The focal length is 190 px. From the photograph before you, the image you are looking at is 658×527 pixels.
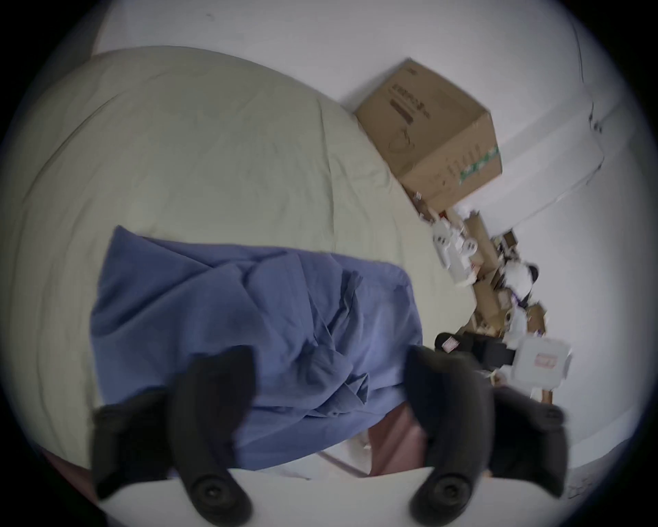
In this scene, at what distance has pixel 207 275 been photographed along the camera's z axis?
14.7cm

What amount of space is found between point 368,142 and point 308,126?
430mm

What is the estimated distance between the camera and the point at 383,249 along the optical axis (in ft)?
1.24

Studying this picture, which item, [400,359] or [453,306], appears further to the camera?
[453,306]

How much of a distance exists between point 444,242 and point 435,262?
0.566 ft

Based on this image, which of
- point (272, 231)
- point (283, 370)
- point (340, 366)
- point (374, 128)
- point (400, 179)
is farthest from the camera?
point (374, 128)

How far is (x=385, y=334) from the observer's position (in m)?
0.28

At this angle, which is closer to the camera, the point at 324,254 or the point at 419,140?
the point at 324,254

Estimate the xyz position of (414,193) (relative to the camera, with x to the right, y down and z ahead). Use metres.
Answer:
(0.371, -0.312, 0.768)

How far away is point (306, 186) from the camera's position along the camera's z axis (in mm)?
292

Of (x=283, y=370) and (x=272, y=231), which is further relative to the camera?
(x=272, y=231)

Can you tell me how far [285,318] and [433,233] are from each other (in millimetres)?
781

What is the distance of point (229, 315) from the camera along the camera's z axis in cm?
14.7

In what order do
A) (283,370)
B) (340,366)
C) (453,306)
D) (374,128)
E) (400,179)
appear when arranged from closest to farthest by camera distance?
(283,370) < (340,366) < (453,306) < (400,179) < (374,128)

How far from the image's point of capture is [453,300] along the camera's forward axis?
2.011ft

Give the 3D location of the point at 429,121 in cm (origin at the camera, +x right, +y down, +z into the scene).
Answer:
(42.2, -60.0, 60.3)

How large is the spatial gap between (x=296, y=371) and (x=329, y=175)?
337mm

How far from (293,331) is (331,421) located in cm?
11.1

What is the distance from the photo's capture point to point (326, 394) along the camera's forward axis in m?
0.16

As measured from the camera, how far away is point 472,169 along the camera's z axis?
0.64m

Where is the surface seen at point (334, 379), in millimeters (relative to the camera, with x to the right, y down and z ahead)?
(5, 114, 172)

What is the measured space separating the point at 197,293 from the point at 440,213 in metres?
1.16

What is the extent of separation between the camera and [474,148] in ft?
1.74
